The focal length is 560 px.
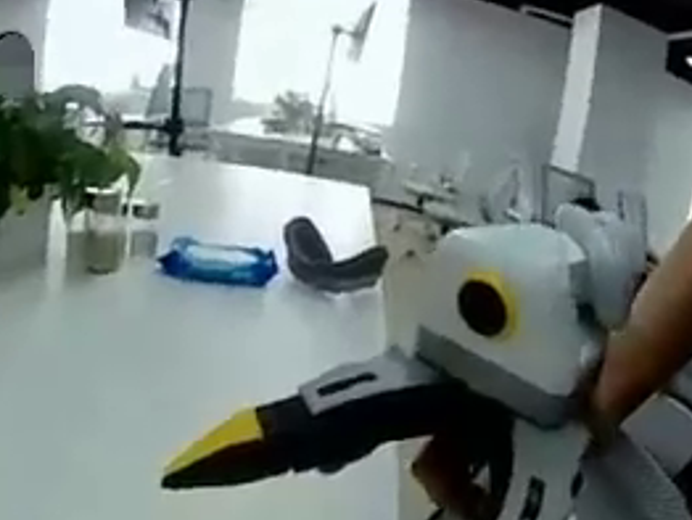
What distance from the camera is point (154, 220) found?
33.97 inches

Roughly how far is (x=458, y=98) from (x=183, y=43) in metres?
3.806

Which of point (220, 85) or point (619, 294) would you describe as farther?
point (220, 85)

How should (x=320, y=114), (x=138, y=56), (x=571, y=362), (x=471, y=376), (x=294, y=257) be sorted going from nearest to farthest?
(x=571, y=362), (x=471, y=376), (x=294, y=257), (x=320, y=114), (x=138, y=56)

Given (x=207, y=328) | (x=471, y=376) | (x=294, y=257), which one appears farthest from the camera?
(x=294, y=257)

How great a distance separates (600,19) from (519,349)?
532.9 cm

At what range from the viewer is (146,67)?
17.633ft

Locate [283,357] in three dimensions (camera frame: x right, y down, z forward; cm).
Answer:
(-7.1, 11.2, 63.3)

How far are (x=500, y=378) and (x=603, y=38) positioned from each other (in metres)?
5.290

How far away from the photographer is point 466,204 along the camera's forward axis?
190.57 inches

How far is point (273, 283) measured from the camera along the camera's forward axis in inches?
33.95

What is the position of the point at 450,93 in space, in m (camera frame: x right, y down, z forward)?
(1.127, -1.736, 5.569)

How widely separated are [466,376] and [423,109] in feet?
18.618

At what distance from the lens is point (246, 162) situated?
366.9cm

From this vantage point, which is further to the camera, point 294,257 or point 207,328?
point 294,257

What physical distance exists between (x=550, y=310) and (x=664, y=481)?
0.159m

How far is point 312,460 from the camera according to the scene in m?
0.238

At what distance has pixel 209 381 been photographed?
548 millimetres

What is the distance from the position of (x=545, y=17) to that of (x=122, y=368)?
19.852 feet

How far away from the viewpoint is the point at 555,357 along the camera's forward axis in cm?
19.9

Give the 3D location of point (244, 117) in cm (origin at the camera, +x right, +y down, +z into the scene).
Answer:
(-99.3, -152.6, 572.5)

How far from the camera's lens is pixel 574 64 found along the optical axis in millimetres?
4923

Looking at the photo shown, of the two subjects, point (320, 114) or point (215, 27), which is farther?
point (215, 27)
